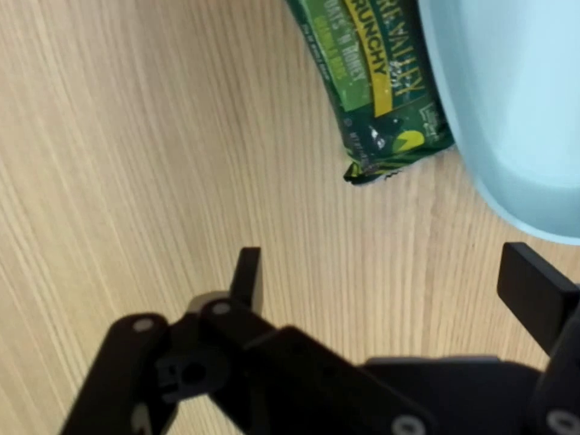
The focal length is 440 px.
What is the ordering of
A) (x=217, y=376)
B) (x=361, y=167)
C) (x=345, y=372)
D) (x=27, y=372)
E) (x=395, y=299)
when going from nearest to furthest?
1. (x=345, y=372)
2. (x=217, y=376)
3. (x=361, y=167)
4. (x=395, y=299)
5. (x=27, y=372)

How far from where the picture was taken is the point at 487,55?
190 mm

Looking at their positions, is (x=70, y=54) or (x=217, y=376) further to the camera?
(x=70, y=54)

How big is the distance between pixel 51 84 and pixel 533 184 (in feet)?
0.785

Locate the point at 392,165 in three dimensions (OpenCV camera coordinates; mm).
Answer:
(46, -24, 198)

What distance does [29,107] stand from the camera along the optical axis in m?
0.220

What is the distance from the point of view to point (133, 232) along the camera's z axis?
25.0 cm

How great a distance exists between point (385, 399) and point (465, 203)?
17.2 cm

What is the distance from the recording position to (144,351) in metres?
0.097

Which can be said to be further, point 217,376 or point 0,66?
point 0,66

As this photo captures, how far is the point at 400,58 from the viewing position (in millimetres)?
174

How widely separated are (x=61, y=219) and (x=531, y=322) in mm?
235

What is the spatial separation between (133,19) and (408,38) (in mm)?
120

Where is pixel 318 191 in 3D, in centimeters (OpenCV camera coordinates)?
(1.5, -1.3, 22.9)

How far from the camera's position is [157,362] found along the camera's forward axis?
0.101m

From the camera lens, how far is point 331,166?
22.2 cm

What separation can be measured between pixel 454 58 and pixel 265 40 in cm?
8.3

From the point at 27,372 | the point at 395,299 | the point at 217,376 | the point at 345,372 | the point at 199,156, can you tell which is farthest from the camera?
the point at 27,372

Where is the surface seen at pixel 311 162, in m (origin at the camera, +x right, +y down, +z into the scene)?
(0.011, -0.028, 0.221)

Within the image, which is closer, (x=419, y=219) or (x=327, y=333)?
(x=419, y=219)

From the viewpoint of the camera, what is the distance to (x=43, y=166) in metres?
0.235

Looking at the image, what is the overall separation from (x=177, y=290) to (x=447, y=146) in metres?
0.173

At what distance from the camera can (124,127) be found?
0.726ft
